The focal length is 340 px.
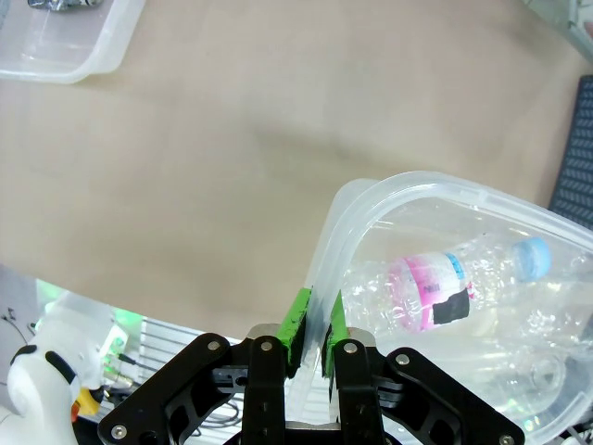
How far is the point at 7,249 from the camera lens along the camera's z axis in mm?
364

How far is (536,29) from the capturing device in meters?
0.34

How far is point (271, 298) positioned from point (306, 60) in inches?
11.45

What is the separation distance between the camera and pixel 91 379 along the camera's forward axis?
0.48m

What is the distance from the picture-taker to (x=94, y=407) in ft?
1.91

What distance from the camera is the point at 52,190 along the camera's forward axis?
0.35 meters

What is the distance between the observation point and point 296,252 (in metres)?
0.41

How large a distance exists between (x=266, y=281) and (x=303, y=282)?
0.05 meters

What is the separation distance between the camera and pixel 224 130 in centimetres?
35.6

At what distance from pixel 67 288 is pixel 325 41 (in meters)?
0.46

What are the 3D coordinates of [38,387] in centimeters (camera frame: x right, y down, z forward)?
(-34.8, 21.7, 31.8)

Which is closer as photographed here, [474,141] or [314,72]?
[314,72]

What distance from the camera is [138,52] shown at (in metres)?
0.32

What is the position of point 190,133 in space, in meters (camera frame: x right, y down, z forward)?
(-0.118, -0.104, 0.352)

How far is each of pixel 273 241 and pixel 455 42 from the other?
1.126 feet

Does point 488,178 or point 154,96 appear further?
point 488,178

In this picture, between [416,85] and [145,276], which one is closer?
[416,85]
